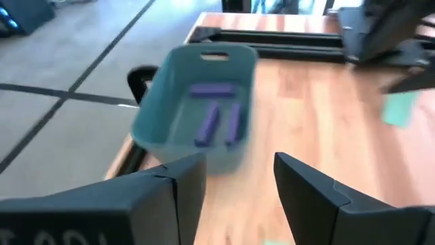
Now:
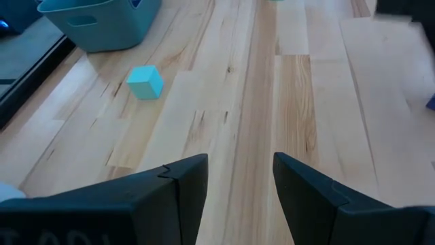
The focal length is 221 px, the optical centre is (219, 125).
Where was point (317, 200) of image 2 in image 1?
on the gripper
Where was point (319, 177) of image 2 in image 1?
on the gripper
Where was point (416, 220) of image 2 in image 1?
on the gripper
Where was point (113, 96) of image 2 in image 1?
out of view
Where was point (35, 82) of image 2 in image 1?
hidden
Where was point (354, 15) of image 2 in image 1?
out of view
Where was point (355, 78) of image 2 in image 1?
out of view
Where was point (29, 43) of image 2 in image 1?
[38, 47]
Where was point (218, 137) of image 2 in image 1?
out of view
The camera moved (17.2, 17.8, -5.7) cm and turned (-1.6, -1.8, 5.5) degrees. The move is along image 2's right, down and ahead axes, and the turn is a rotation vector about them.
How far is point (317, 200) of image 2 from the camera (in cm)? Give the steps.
Match in image 1: it moves with the camera, so can't triangulate
Depth by eye ≈ 6.5 cm
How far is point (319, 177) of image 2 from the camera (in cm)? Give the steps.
Match in image 1: it moves with the camera, so can't triangulate
Depth by eye ≈ 7.6 cm
